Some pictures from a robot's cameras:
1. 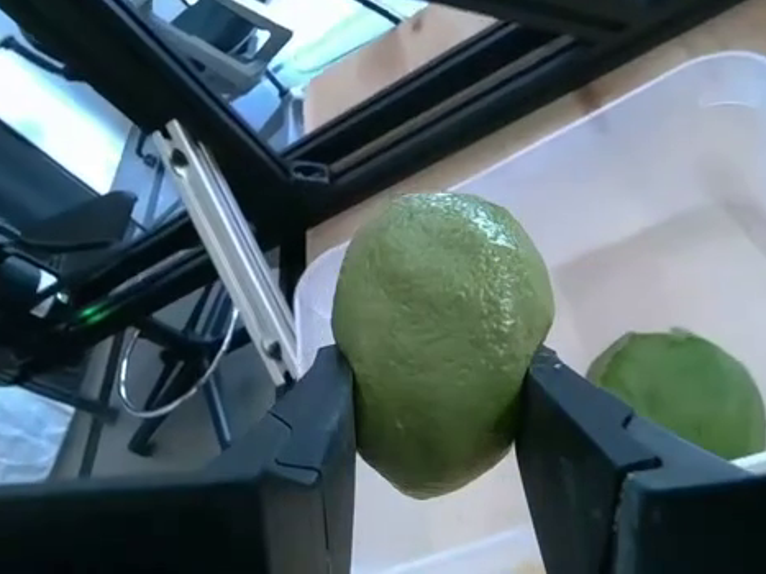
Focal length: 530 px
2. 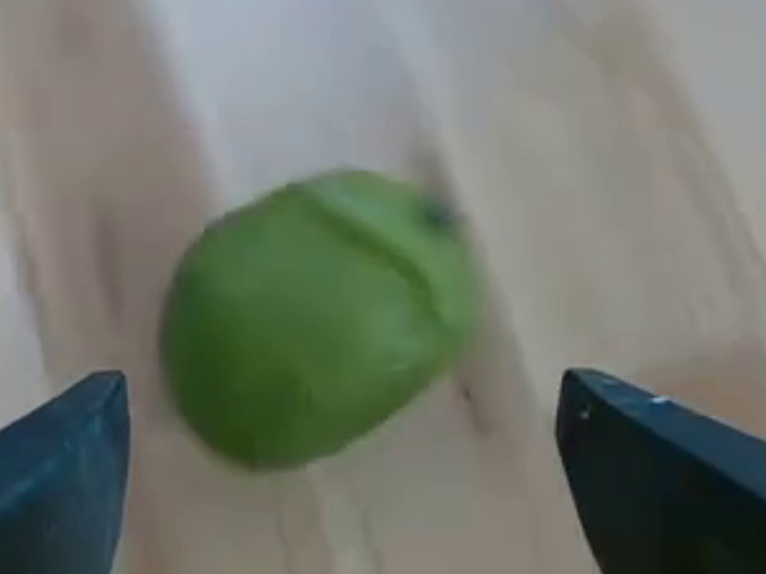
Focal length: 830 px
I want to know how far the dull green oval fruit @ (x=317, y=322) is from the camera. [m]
That's 0.125 m.
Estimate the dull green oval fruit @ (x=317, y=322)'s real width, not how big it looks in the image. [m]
0.053 m
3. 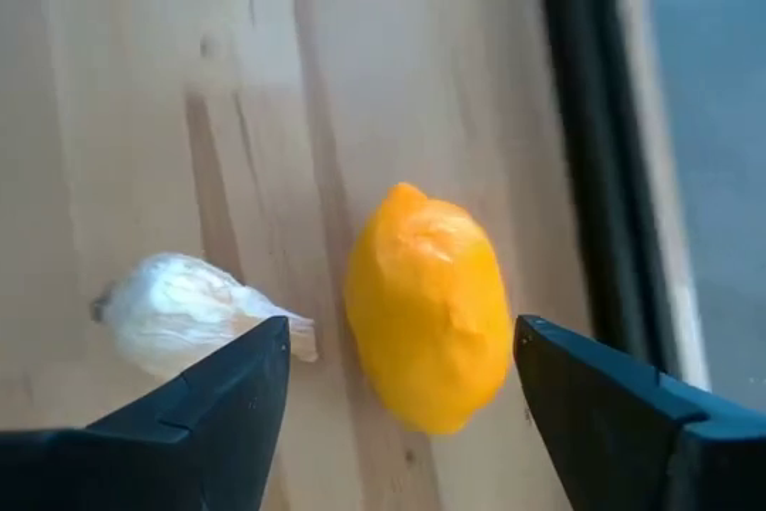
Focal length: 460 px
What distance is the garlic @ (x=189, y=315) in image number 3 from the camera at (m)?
It's roughly 0.130 m from the lens.
